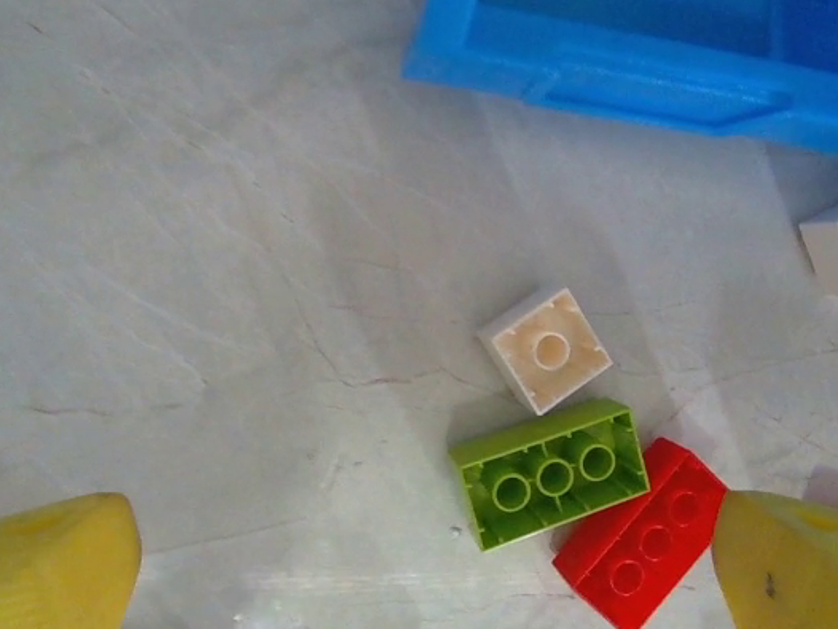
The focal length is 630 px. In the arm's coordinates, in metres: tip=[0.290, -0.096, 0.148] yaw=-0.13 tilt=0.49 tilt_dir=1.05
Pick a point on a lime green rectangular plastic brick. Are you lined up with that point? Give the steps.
Lime green rectangular plastic brick: at (567, 464)
Spot straight below the gripper: (348, 389)
Gap right in the picture ≈ 0.073 m
Gap up in the picture ≈ -0.025 m
Picture right, in the arm's axes = (cos(yaw), sin(yaw)) = (cos(-0.13), sin(-0.13)) = (0.992, -0.130)
Picture up, in the arm's axes = (-sin(yaw), cos(yaw)) = (0.130, 0.992)
Move = gap right × picture right + gap up × picture up = 0.073 × (0.992, -0.130) + (-0.025) × (0.130, 0.992) = (0.069, -0.034) m
New position = tip + move = (0.290, -0.096) + (0.069, -0.034) = (0.359, -0.130) m
Distance to move = √(0.069² + (-0.034)²) = 0.077 m
Lined up (within 0.02 m)? 0.077 ≥ 0.02, so no
